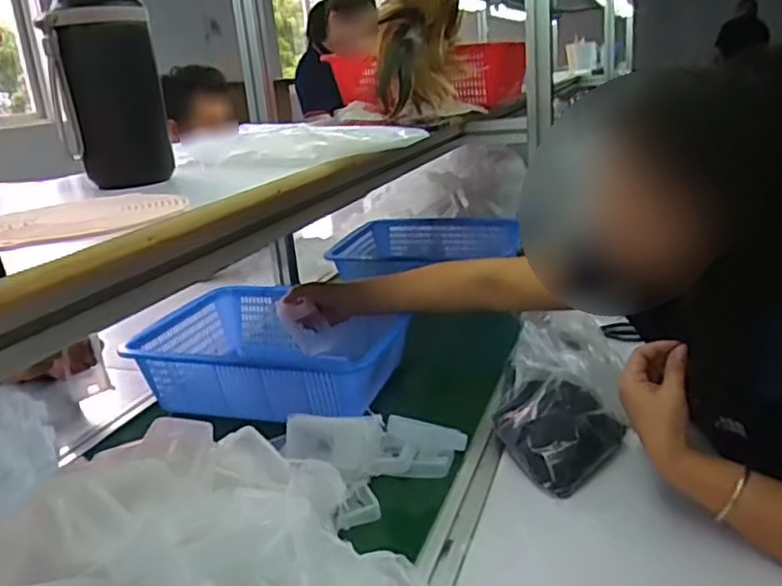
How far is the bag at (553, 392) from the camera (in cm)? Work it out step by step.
Edges: (561, 311), (561, 498)
Real span ≈ 22.5 cm
Span in the image = 498 - 311 = 187 px
Focal length ≈ 670 px
Depth = focal length * real span / span in the image = 670 * 22.5 / 187 = 80.6 cm
